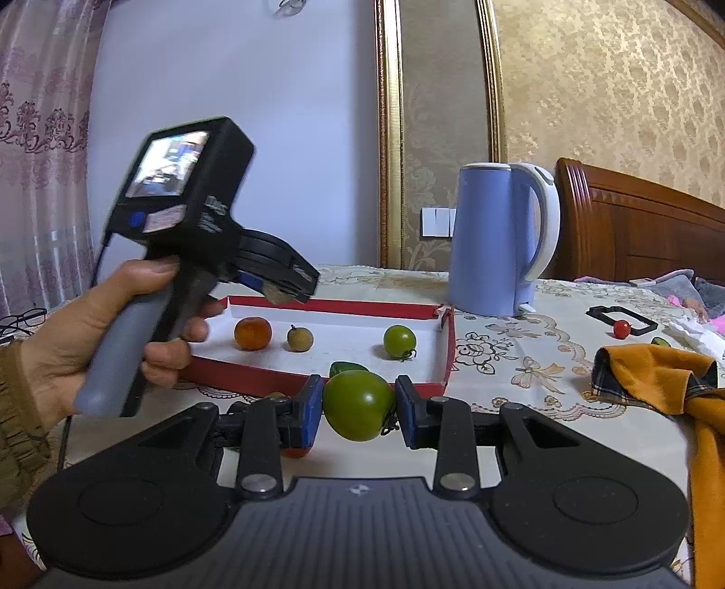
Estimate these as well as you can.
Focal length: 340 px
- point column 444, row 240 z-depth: 102.4 cm
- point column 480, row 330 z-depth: 43.2 cm
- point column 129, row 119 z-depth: 97.9 cm
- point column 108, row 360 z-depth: 14.7 cm
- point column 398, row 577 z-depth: 3.5 cm
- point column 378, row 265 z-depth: 104.8 cm
